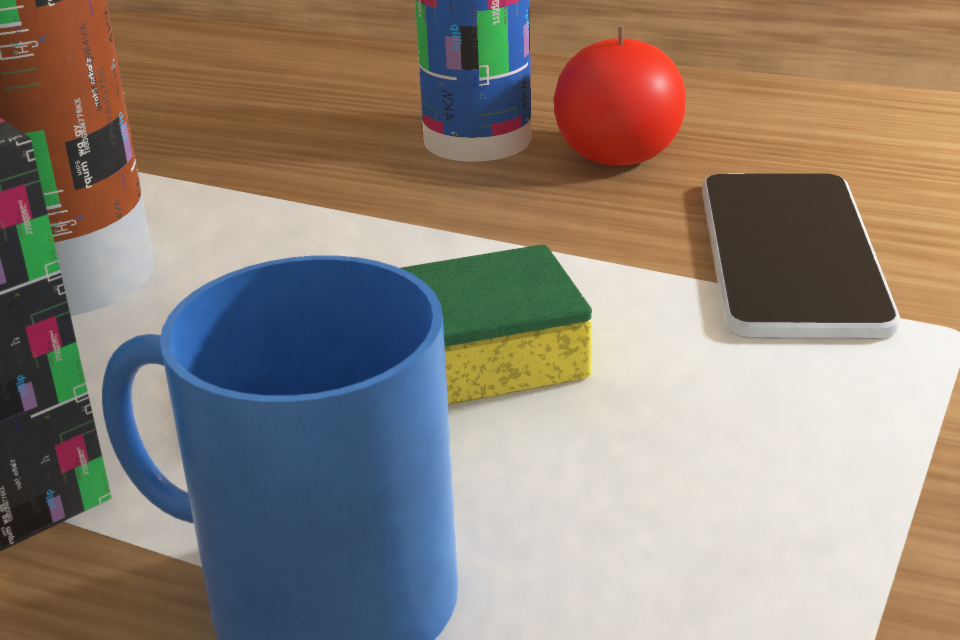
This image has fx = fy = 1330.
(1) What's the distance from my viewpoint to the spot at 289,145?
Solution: 31.7 in
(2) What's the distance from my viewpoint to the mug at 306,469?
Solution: 15.2 in
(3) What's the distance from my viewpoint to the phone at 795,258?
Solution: 25.4 in
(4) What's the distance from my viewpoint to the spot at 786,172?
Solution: 29.5 in
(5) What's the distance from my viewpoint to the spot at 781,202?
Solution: 27.5 in
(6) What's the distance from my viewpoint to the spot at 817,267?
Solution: 25.1 in
